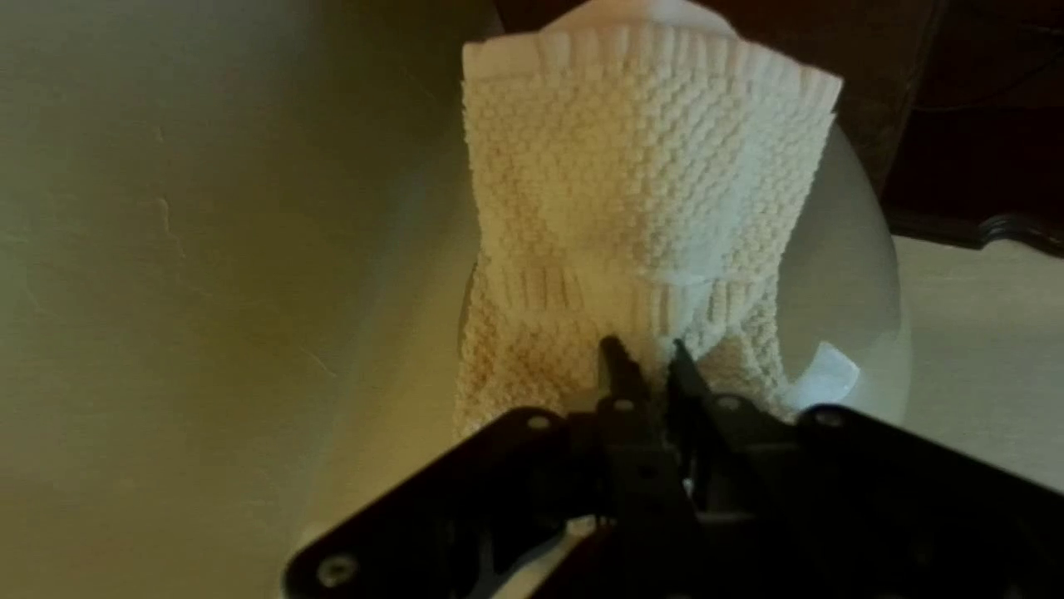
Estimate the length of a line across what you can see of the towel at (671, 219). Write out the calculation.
Real span ≈ 8.6 cm
Edges: (477, 216), (796, 222)
Span in the image = √((796 − 477)² + (222 − 216)²) = 319 px
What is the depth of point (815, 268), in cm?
26.7
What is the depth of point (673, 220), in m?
0.150
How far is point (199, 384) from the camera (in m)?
0.404
